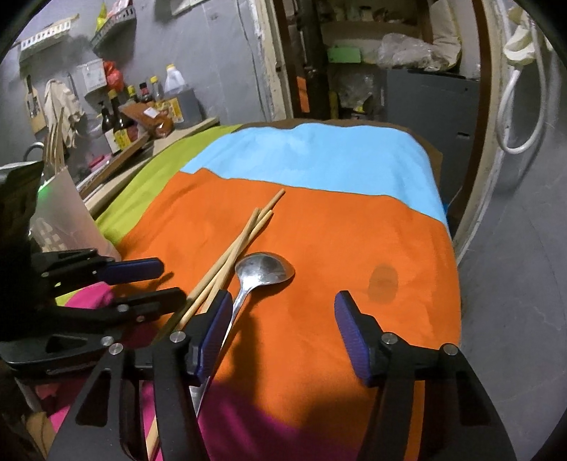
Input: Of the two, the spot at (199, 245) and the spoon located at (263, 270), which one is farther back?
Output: spot at (199, 245)
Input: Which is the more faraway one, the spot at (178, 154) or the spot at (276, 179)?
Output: spot at (178, 154)
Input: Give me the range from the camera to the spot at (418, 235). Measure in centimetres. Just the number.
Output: 15.6
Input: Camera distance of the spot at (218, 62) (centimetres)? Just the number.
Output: 54.5
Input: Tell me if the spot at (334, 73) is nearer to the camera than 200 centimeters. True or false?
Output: True.
